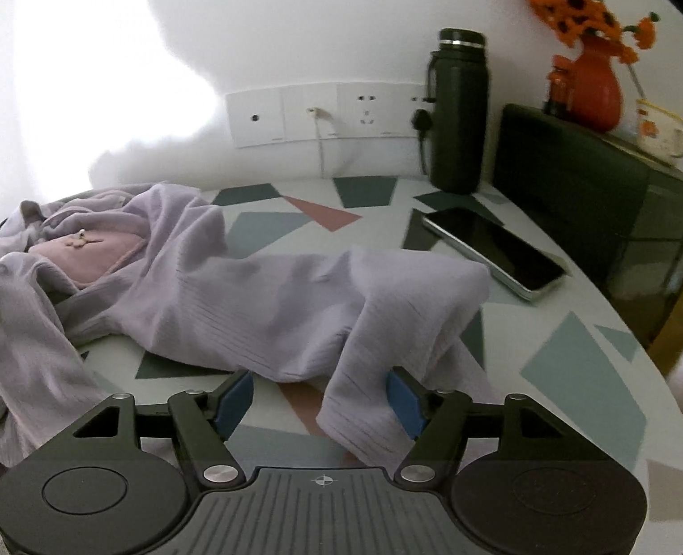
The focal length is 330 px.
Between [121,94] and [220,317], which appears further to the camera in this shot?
[121,94]

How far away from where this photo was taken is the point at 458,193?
1.536ft

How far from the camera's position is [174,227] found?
283 mm

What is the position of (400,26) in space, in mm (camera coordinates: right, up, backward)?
(93, 376, -388)

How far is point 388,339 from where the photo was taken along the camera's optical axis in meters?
0.140

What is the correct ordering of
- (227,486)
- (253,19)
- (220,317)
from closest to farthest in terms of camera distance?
(227,486) < (220,317) < (253,19)

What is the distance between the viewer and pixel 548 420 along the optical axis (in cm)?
6.8

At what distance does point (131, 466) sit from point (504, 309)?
0.285m

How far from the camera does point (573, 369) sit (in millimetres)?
208

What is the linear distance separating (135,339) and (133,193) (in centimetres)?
31.1

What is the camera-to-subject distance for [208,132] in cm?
45.6

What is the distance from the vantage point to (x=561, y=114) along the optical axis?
0.383 m

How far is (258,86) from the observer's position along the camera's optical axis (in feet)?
1.402

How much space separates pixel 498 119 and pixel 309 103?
311 millimetres

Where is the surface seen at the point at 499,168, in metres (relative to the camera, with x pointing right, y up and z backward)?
(0.266, 0.184, -0.493)

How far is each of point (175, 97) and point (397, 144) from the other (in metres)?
0.361

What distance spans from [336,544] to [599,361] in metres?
0.279

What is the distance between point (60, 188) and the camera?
0.441m

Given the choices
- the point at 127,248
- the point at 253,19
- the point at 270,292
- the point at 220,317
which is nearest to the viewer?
the point at 220,317

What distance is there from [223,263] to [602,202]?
0.401 m

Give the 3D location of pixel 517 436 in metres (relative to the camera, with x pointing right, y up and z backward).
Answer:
(0.041, -0.036, -0.063)

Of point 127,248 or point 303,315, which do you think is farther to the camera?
point 127,248

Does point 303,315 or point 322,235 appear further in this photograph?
point 322,235
